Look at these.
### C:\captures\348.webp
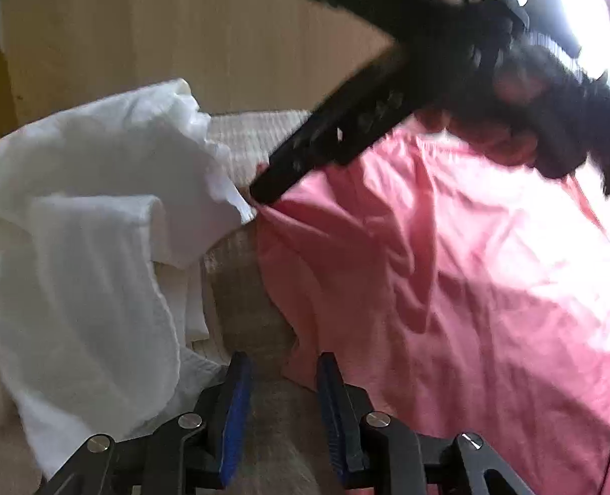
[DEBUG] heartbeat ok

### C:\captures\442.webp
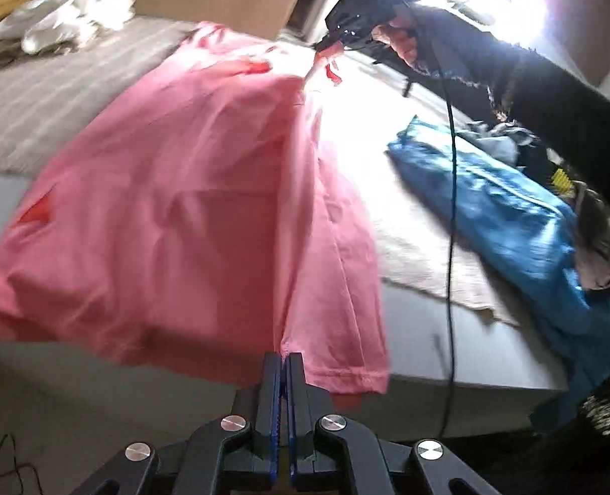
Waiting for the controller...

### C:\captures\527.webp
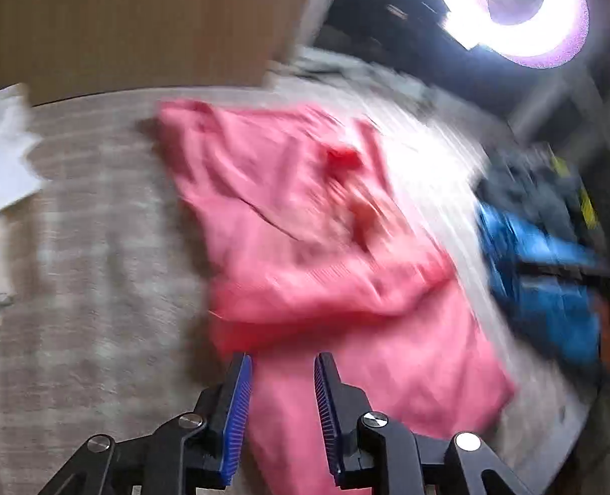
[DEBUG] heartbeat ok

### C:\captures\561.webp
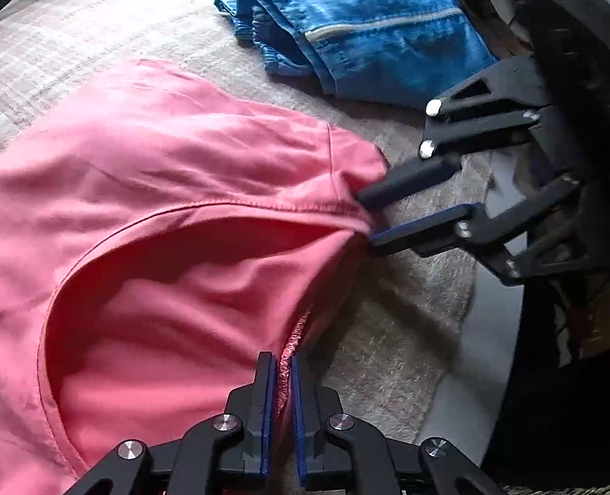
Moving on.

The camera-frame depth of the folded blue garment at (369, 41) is 22.9 cm.
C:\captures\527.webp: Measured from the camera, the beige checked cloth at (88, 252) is 19.8 cm away.
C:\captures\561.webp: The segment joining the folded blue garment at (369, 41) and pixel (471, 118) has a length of 15.0 cm.
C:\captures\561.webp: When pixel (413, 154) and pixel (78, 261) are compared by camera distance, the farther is pixel (413, 154).
